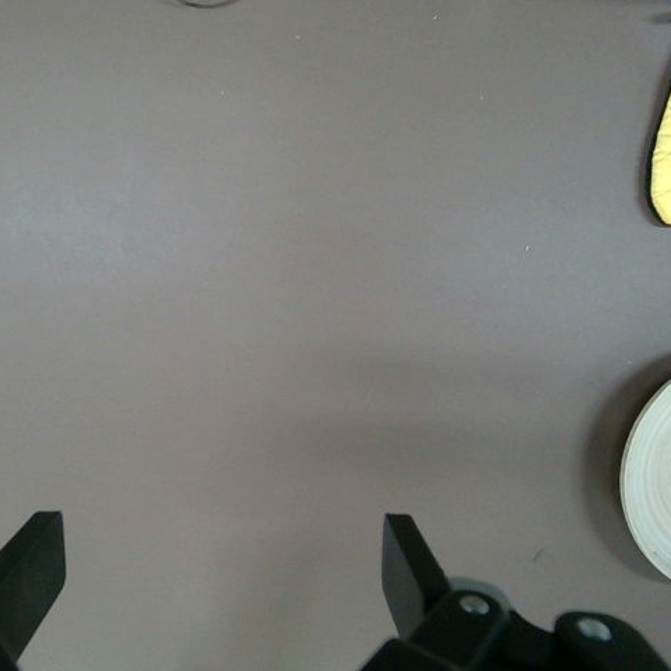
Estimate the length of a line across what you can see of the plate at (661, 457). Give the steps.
Physical size ≈ 21.6 cm
Edge pixels: (660, 389), (660, 571)
Size in pixels = 571 - 389 = 182 px
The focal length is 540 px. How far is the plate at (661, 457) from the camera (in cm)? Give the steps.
Depth = focal length × physical size / size in pixels = 540 × 21.6 / 182 = 64.1 cm
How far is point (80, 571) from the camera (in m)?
0.670
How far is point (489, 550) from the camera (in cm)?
67.0
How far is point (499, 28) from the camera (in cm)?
60.4
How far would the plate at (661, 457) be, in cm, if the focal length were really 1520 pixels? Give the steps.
Depth = focal length × physical size / size in pixels = 1520 × 21.6 / 182 = 180.4 cm
